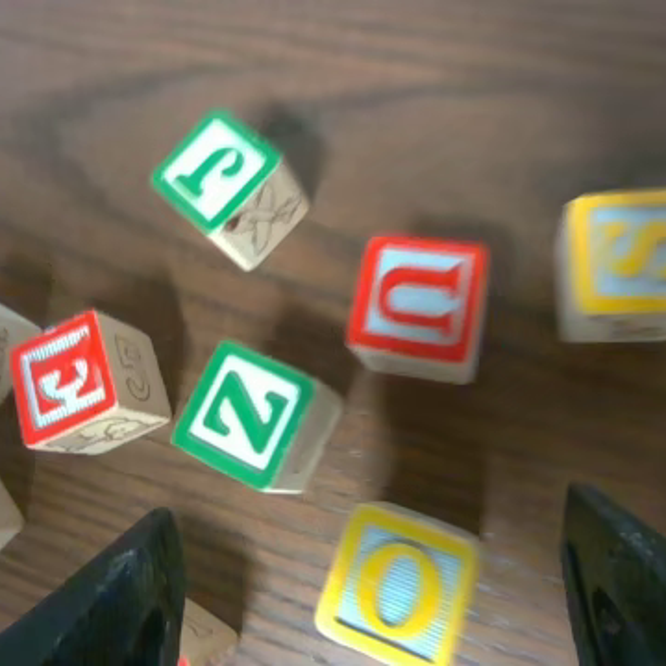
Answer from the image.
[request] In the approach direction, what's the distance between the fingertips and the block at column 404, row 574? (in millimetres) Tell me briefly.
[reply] Looks like 25 mm.
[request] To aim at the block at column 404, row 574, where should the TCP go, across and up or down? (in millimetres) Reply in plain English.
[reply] Needs 11 mm right and 31 mm down to point at the block at column 404, row 574.
